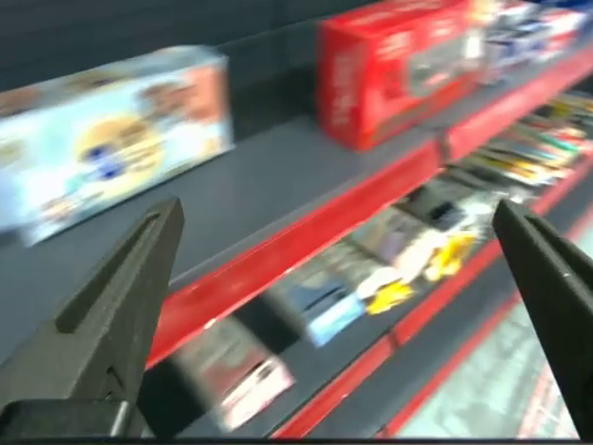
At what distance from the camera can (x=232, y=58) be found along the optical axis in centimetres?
60.6

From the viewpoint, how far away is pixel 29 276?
1.130ft

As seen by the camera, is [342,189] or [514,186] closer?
[342,189]

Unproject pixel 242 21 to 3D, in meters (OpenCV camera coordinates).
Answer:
(-0.077, -0.290, 0.597)

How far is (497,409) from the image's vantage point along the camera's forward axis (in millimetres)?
1115

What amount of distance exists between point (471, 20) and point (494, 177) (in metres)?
0.651

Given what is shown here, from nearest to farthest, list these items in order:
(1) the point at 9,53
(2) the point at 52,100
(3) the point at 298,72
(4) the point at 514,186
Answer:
(2) the point at 52,100
(1) the point at 9,53
(3) the point at 298,72
(4) the point at 514,186

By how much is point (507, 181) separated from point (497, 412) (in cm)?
64.3

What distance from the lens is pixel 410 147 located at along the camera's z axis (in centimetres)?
44.4

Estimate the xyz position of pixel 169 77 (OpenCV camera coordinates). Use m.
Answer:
(-0.116, -0.133, 0.380)

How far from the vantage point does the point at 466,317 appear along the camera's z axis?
118.9cm

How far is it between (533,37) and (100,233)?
0.590 m

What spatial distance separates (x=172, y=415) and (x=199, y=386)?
0.061 m

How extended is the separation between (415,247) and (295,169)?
447mm

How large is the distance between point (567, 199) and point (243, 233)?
1561 millimetres

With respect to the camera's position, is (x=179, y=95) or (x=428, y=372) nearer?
(x=179, y=95)

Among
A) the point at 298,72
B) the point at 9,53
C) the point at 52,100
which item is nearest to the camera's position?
the point at 52,100

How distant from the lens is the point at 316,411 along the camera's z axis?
2.230 ft

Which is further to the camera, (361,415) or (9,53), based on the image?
(361,415)

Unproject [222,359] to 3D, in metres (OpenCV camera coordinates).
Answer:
(-0.122, 0.228, 0.681)

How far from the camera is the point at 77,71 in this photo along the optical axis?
49.6cm

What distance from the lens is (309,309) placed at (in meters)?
0.750

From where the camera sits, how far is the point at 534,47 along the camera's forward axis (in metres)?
0.561
